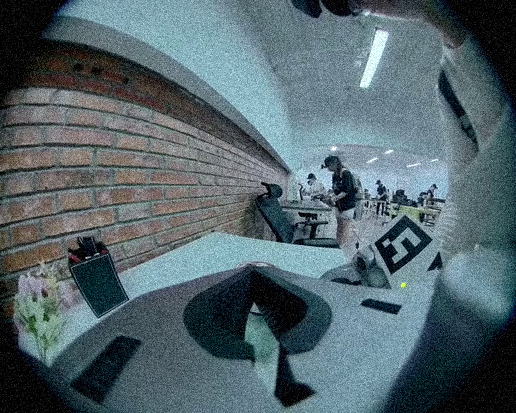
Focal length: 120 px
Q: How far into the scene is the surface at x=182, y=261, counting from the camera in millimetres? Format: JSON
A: {"result_mm": 346}
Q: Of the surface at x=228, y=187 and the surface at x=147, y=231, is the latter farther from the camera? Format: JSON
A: {"result": false}
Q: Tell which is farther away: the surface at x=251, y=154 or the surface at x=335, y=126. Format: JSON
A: {"result": "surface at x=335, y=126"}
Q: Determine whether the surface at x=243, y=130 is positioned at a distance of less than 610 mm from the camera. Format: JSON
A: {"result": false}
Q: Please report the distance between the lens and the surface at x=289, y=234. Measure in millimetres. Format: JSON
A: {"result_mm": 1246}
